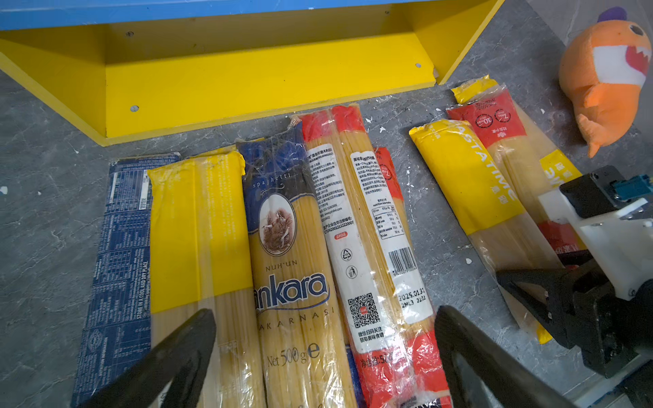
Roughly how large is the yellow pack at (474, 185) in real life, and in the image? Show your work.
Actual size ≈ 14.9 cm
Endpoints: (438, 121), (496, 224)
Size in pixels = √((496 - 438)² + (224 - 121)²) = 118 px
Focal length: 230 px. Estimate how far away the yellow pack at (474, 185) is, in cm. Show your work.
Distance from the camera = focal length × actual size / size in pixels = 230 × 14.9 / 118 = 29.0 cm
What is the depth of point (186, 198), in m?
0.211
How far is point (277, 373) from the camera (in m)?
0.178
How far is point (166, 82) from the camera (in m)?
0.308
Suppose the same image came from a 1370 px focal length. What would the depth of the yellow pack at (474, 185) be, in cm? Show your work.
Distance from the camera = focal length × actual size / size in pixels = 1370 × 14.9 / 118 = 173.0 cm
